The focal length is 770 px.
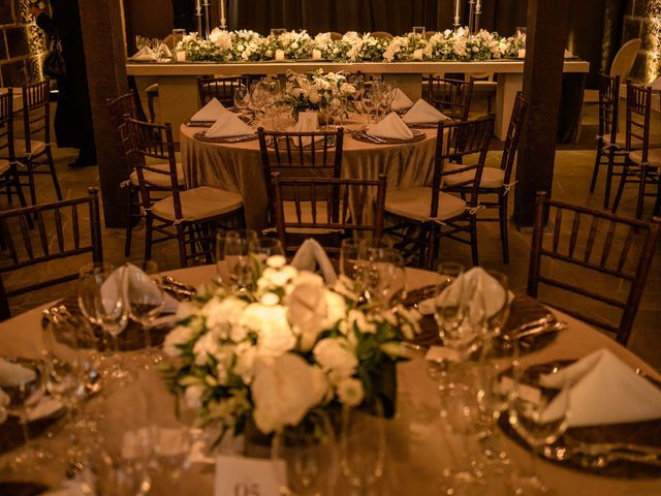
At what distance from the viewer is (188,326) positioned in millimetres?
1439

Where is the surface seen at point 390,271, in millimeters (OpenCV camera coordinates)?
(139, 53, 1776)

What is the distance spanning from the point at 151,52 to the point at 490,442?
7.04m

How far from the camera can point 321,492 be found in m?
1.13

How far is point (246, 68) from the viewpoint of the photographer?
730 centimetres

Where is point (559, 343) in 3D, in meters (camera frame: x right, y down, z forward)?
(0.56, 0.23, 1.88)

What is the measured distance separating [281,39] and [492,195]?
2.78 m

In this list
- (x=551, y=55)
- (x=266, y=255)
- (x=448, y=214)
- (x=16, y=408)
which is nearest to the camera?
(x=16, y=408)

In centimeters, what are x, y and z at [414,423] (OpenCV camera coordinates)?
(17, 35, 157)

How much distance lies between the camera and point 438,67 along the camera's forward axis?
24.0 feet

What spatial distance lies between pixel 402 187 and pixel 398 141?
0.28 metres

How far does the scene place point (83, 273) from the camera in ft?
5.95

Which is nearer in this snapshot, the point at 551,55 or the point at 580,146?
the point at 551,55

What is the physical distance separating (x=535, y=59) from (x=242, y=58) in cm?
345

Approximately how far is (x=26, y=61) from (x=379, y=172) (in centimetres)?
636

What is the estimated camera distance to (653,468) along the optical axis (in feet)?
4.65

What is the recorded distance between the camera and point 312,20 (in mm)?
11453

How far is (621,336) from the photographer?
226 cm

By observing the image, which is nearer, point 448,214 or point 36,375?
point 36,375

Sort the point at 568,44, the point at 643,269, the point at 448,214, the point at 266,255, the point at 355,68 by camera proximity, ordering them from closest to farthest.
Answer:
the point at 266,255 → the point at 643,269 → the point at 448,214 → the point at 355,68 → the point at 568,44

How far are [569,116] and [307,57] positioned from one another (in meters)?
2.65

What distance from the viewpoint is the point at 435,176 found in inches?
155
